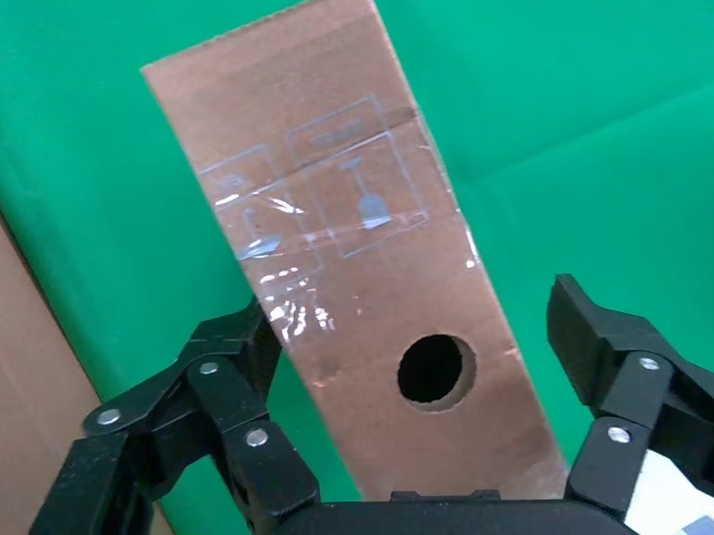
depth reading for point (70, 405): 27.8 cm
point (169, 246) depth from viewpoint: 30.5 cm
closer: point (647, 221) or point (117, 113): point (117, 113)
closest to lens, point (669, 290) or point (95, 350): point (95, 350)
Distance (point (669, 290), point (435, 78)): 24.8 cm
